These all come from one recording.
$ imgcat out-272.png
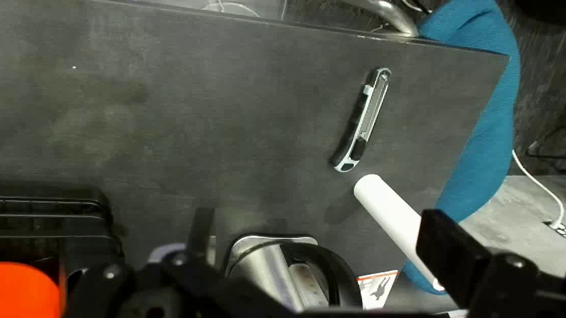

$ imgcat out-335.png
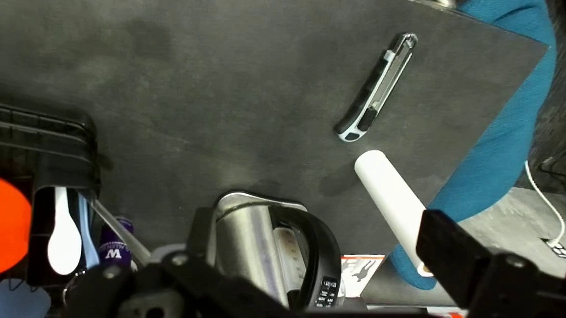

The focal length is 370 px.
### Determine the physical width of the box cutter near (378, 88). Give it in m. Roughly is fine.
0.04

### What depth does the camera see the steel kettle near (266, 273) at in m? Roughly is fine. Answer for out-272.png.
0.58

